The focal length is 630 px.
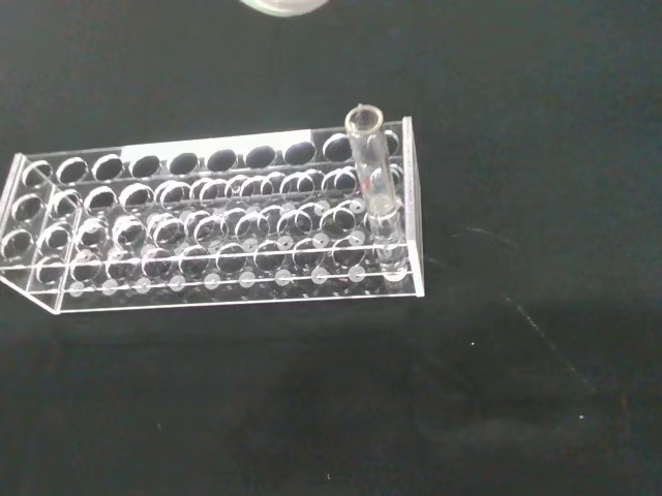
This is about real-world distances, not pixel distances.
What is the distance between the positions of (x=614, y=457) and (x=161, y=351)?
0.263 meters

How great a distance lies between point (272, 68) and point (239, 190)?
161mm

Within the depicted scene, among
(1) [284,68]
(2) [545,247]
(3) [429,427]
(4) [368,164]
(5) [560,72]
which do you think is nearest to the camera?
(4) [368,164]

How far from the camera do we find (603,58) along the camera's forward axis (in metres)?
0.440

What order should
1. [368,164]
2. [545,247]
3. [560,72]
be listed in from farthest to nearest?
1. [560,72]
2. [545,247]
3. [368,164]

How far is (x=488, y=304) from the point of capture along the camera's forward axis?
0.371 meters

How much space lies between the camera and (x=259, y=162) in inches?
14.57

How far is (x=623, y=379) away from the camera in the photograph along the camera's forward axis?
33.9cm

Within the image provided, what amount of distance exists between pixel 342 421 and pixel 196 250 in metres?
0.131

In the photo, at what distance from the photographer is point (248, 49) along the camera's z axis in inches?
19.99

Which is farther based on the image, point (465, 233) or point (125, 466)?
point (465, 233)

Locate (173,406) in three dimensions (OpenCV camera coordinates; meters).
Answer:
(-0.095, 0.094, 0.377)

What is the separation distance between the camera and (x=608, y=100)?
423mm

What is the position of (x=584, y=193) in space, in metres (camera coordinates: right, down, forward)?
(0.155, -0.034, 0.394)

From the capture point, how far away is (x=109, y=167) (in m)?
0.389

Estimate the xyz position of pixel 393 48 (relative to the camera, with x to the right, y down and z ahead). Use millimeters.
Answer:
(45, -152, 480)

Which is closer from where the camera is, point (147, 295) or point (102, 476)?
point (102, 476)

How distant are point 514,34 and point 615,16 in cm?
7.1

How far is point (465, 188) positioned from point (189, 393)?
21.6 cm

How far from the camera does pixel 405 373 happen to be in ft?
1.183

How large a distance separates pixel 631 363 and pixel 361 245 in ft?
0.518

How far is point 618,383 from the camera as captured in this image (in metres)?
0.338

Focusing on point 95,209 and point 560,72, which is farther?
point 560,72
